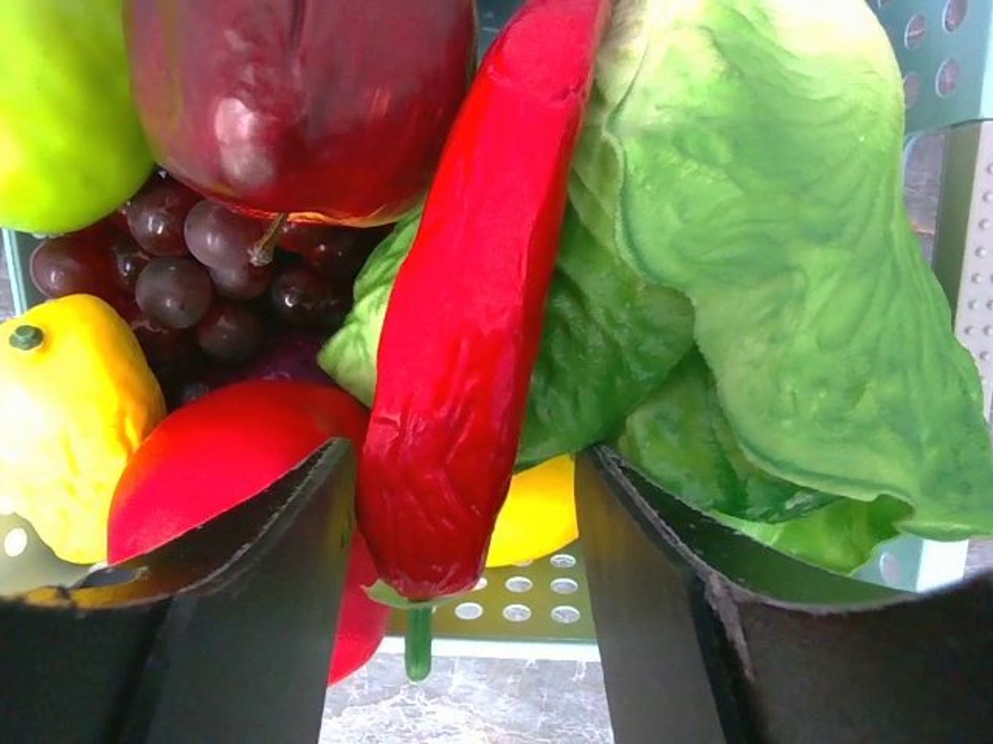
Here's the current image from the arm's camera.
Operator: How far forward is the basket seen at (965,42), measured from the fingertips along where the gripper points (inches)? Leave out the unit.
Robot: 3
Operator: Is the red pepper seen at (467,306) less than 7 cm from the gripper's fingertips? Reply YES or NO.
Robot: YES.
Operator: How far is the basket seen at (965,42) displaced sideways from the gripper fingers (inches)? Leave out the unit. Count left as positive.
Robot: -5
